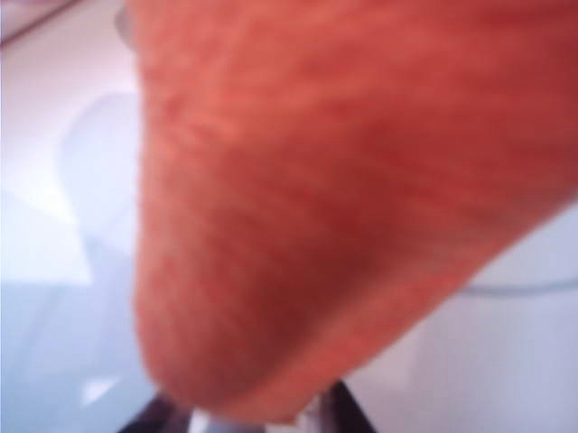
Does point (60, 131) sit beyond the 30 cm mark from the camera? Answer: No
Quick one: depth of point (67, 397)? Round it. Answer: 12 cm
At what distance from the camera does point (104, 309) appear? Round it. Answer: 13 cm
